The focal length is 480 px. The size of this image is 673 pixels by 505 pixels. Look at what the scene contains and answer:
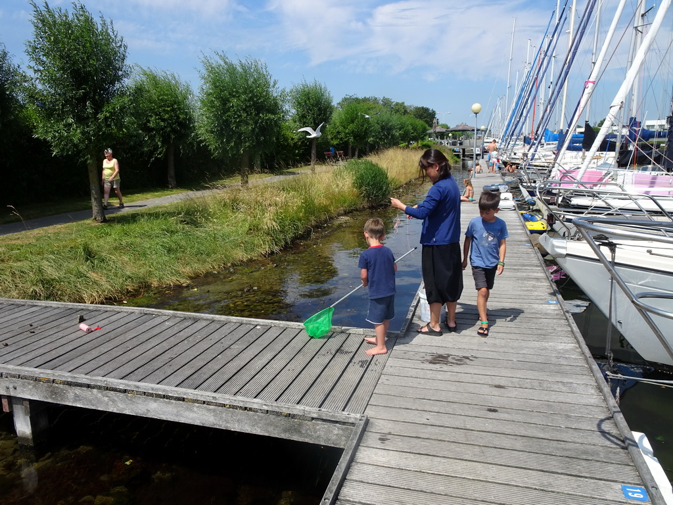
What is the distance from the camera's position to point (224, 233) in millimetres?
11641

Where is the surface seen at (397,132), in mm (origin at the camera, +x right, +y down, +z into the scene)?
(5688, -11222, 44625)

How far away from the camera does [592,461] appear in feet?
9.50

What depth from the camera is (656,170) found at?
43.9 feet

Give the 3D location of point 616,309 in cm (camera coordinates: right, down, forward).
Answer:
(342, 70, 583)

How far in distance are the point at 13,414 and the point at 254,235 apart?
7.50m

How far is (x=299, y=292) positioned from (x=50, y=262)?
4376 millimetres

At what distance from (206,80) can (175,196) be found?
4364 mm

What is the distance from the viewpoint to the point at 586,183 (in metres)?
9.28

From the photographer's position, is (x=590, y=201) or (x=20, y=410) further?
(x=590, y=201)

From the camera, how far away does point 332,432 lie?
3.48 metres

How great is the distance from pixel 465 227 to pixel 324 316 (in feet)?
24.9

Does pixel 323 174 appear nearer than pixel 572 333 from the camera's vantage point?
No

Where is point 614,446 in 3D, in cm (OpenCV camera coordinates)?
(177, 123, 304)

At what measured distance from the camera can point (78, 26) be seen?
34.4 feet

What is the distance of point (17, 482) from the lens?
13.6 ft

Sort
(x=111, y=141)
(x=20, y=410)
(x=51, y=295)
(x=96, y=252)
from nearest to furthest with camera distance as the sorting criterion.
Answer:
(x=20, y=410) → (x=51, y=295) → (x=96, y=252) → (x=111, y=141)

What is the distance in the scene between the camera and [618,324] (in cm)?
600

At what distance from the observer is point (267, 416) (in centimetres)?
364

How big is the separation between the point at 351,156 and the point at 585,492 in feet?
128

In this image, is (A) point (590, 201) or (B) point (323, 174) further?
(B) point (323, 174)

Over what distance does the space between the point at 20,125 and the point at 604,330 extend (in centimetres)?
1463

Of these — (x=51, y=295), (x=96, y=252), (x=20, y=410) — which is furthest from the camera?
(x=96, y=252)
